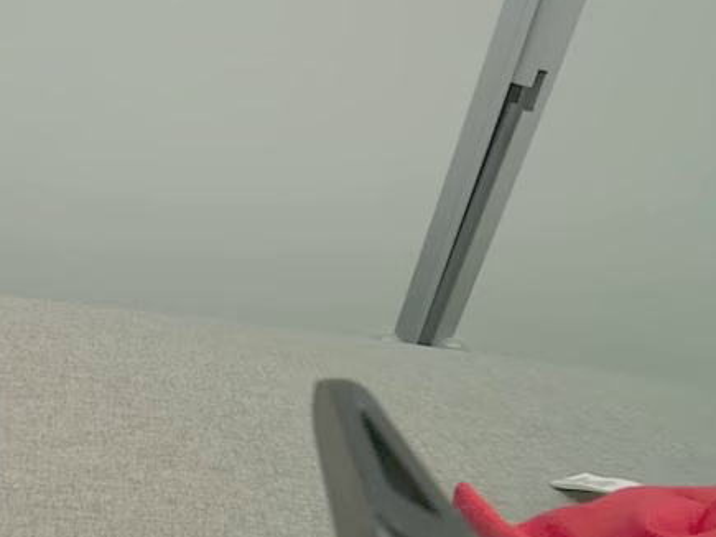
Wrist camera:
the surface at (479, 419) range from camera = 41 cm
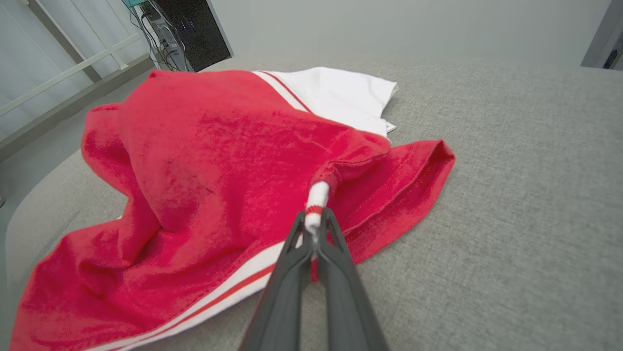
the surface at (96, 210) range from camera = 20 cm
